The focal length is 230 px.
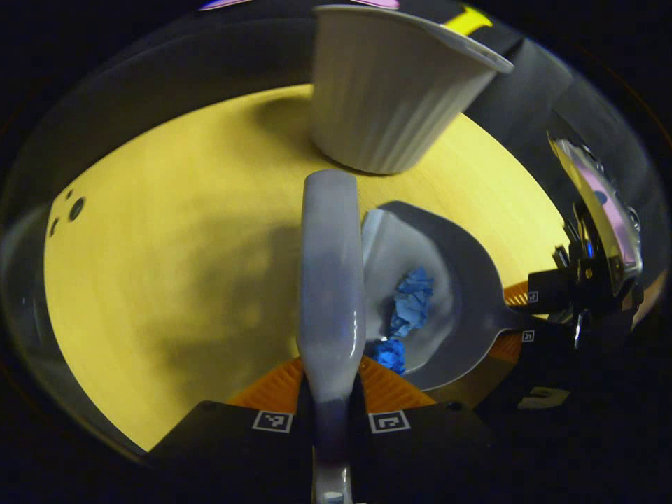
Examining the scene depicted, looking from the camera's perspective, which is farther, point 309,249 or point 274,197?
point 274,197

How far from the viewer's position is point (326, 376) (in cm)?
9.5

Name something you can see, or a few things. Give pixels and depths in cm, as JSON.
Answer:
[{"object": "broom", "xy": [330, 280], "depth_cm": 11.3}]

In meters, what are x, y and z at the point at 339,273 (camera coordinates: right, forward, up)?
(0.002, 0.115, -0.013)

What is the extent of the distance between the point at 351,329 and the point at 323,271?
0.118 feet

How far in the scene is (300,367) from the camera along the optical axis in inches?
4.74

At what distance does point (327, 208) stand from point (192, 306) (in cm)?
17.2

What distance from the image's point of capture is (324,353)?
0.098 metres

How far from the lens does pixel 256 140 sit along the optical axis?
0.251 meters

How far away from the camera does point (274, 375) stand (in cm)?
10.9

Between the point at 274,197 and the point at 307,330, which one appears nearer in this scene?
the point at 307,330

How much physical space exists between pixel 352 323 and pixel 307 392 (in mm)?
51

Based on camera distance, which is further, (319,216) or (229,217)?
(229,217)

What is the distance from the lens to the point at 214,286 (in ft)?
0.633

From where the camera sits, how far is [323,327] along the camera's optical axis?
0.336 feet

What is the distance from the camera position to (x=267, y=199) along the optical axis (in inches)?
8.94

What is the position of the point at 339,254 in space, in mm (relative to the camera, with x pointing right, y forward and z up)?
(2, 119, -1)

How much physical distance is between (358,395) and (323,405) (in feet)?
0.064
